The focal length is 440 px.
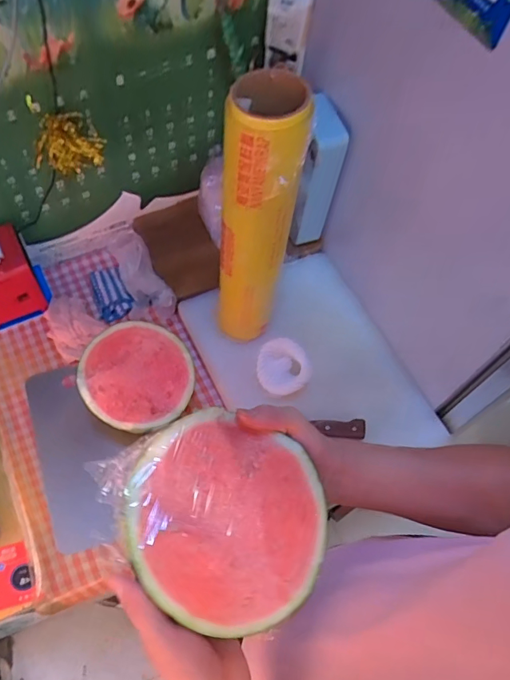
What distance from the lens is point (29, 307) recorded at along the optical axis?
832 millimetres

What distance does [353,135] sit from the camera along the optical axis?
804 mm

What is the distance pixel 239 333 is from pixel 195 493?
512 mm

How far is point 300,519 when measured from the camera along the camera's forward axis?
1.171ft

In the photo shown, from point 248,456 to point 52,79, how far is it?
0.689 metres

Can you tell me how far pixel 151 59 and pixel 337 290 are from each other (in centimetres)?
47.3

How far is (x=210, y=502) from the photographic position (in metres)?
0.320

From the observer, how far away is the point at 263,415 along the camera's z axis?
0.380 meters

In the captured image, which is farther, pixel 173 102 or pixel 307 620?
pixel 173 102

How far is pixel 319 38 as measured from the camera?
42.49 inches

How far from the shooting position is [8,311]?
81.4 centimetres

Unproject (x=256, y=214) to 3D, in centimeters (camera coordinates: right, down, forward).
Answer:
(-0.7, -13.9, 62.9)

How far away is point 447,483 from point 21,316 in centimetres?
77.5

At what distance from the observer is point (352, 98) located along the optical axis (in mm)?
784

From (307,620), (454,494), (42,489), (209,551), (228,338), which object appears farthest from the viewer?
(228,338)

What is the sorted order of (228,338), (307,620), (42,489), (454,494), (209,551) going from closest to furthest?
1. (209,551)
2. (307,620)
3. (454,494)
4. (42,489)
5. (228,338)

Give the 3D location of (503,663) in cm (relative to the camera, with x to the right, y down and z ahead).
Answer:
(12.5, 16.4, 20.6)

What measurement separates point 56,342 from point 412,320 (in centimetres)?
60.3

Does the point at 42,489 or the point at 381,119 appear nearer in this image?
the point at 42,489

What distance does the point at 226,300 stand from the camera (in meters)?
0.771

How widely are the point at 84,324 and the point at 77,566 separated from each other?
43.0 cm

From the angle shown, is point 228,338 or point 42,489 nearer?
point 42,489

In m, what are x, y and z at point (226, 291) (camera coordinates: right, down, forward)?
(-0.054, -0.060, 0.756)
